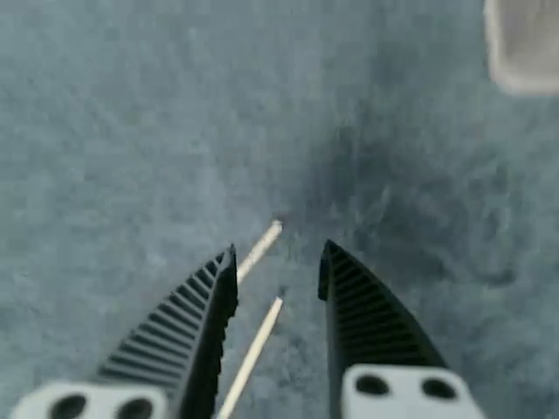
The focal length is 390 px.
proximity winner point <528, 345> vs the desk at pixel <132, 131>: point <528, 345>
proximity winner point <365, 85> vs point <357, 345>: point <357, 345>
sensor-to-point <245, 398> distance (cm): 21
